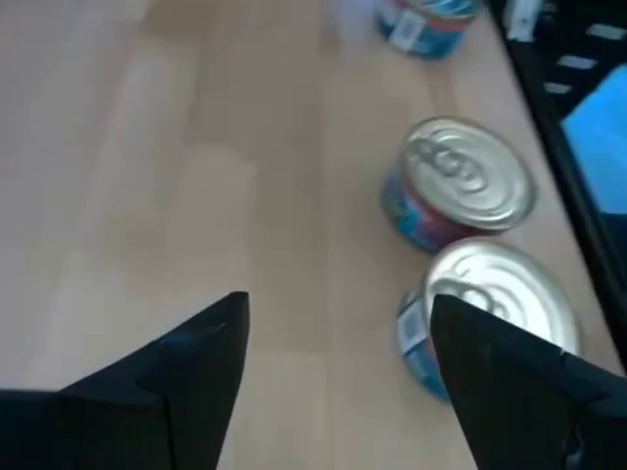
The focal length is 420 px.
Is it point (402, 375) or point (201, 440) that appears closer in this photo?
point (201, 440)

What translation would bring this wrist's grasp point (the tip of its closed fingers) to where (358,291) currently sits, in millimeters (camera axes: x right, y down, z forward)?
(20, 12, 132)

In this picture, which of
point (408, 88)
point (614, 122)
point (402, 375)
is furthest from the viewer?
point (614, 122)

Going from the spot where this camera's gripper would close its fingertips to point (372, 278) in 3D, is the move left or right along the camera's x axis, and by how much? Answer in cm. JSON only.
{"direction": "right", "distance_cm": 2.9}

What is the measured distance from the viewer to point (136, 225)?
230 millimetres

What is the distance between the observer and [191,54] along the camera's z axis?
306 mm

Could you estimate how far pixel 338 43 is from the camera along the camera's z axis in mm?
353

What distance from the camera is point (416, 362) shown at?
22.0 centimetres

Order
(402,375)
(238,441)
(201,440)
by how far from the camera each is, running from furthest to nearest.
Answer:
(402,375), (238,441), (201,440)

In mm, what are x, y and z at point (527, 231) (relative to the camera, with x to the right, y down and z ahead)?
(147, -2, 296)

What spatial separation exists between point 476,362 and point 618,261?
28.1 centimetres

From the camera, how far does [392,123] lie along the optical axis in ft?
1.047

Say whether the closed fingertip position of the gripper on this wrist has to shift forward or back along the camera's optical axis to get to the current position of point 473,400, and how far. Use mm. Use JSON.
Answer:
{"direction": "back", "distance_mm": 24}

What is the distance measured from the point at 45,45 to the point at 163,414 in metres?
0.315

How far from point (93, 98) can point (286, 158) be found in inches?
5.12

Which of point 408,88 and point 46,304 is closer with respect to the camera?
point 46,304

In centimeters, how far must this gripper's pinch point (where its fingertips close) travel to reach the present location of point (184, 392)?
5.3

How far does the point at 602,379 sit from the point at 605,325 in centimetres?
25.3

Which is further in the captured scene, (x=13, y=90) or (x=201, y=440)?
(x=13, y=90)

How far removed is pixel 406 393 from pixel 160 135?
0.210 metres

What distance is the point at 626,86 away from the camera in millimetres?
450

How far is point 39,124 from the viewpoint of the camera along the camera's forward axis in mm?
247

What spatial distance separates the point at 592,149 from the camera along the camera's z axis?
0.367 m

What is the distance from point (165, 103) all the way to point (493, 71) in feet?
0.939

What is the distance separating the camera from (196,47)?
0.311 metres

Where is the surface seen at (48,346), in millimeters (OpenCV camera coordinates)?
(-122, 52, 189)

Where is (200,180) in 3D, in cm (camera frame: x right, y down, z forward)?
(-6.8, -3.3, 25.4)
